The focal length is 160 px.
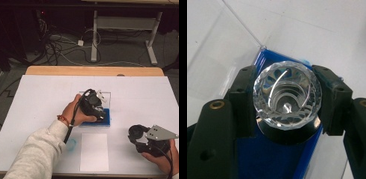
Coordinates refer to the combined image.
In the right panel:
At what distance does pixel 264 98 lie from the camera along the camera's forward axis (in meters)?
0.099

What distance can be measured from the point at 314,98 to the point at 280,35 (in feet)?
0.364

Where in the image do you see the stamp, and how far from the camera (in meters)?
(287, 95), 0.103 meters

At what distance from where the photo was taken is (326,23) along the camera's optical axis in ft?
0.599

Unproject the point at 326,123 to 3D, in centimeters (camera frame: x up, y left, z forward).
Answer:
(-1.9, -2.8, 9.1)

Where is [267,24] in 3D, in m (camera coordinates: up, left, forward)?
(0.076, 0.010, 0.188)

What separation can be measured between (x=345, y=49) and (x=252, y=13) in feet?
0.379

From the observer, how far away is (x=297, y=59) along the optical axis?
6.87 inches

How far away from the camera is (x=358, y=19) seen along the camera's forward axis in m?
0.181

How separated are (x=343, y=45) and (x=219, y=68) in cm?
13.8

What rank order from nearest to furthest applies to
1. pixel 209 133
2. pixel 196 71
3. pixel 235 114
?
pixel 209 133
pixel 235 114
pixel 196 71

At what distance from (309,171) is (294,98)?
3.40 inches

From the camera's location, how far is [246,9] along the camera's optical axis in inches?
7.66

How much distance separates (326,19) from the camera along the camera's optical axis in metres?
0.184

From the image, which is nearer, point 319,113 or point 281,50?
point 319,113

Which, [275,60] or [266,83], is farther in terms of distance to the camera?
[275,60]

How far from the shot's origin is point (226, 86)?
174 millimetres

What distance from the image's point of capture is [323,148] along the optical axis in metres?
0.152
